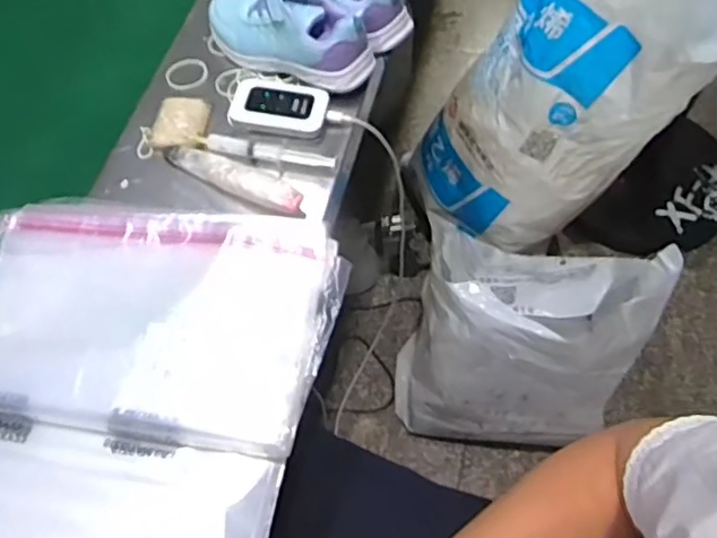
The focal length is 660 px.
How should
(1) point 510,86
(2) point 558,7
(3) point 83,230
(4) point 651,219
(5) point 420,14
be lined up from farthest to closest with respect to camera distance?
(5) point 420,14 → (4) point 651,219 → (1) point 510,86 → (2) point 558,7 → (3) point 83,230

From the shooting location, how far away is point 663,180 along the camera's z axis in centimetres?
144.4

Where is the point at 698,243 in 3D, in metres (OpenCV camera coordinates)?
(0.736, -0.055, 1.420)

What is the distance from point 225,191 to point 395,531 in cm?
35.7

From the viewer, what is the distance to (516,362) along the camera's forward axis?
2.952 ft

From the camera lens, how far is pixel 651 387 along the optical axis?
1.267 meters

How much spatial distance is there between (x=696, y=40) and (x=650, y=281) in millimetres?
409

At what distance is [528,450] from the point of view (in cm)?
120.5

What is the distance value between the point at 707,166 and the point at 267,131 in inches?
46.36

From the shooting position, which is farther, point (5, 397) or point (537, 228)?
point (537, 228)

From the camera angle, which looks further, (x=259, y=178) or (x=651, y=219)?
(x=651, y=219)

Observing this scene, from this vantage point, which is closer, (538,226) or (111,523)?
(111,523)

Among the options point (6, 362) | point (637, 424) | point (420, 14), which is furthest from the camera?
point (420, 14)

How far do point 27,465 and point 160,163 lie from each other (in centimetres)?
31.5

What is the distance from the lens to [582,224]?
145.1cm

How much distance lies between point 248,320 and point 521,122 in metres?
0.687

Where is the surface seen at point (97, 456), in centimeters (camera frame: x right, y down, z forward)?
(-20.7, 14.8, 52.0)

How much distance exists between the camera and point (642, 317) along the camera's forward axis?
36.17 inches

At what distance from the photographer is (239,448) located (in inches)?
20.43

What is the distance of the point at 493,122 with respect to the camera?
43.78 inches

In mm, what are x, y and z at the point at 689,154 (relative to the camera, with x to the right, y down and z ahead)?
(742, -257, 1470)

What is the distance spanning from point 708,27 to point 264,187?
0.816 m

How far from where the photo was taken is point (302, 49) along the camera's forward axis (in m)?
0.678
